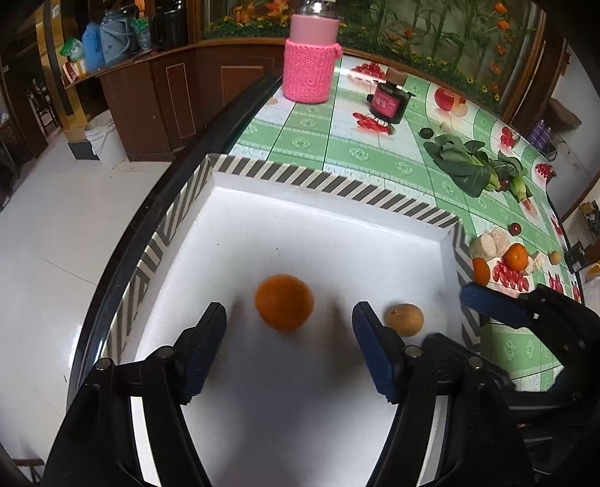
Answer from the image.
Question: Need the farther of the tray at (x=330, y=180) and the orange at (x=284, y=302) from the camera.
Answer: the tray

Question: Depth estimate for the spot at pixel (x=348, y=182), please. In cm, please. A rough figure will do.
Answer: ~17 cm

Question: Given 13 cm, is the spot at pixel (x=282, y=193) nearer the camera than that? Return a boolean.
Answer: false

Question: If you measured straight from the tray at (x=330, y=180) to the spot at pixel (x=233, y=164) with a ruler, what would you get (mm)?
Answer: ~78 mm

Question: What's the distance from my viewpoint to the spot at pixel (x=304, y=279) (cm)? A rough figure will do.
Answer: ~16 cm

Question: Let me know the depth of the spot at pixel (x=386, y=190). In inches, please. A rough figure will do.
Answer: ~7 in

